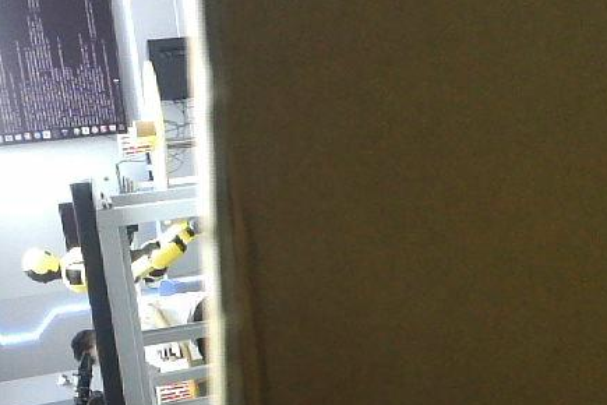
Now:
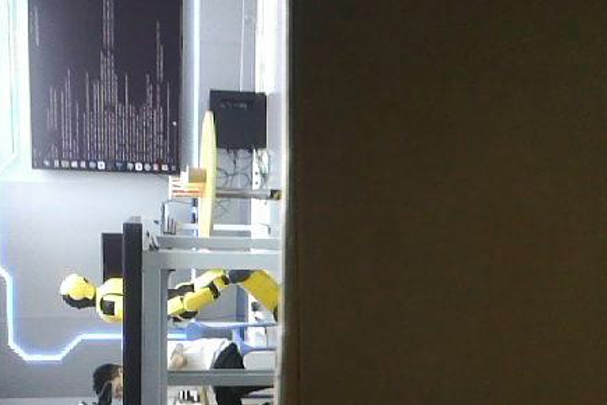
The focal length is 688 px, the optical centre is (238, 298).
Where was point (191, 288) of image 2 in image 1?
[157, 245]
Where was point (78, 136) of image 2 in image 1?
[18, 107]
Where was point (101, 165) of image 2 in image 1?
[46, 134]
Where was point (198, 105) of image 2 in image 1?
[137, 58]
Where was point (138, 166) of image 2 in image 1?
[85, 130]
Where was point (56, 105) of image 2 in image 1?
out of view
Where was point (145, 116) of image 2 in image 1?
[84, 77]
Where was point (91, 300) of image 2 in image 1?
[56, 273]
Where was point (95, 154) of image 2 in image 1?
[38, 124]
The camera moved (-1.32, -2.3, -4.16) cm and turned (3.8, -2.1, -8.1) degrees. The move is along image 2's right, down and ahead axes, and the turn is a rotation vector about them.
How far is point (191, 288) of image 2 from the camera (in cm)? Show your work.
Match in image 1: (157, 245)
Lens distortion: small
Corrected for the turn = (157, 245) rotated by (-3.8, 2.1, 8.1) degrees = (188, 282)
Shift in y = 282 - 288 = -6 px, too small to triangulate
Estimated depth: about 292.2 cm
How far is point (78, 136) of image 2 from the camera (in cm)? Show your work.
Match in image 1: (18, 107)
Lens distortion: small
Corrected for the turn = (18, 107) rotated by (-3.8, 2.1, 8.1) degrees = (74, 131)
Shift in y = 131 - 136 = -5 px, too small to triangulate
Estimated depth: about 425.2 cm
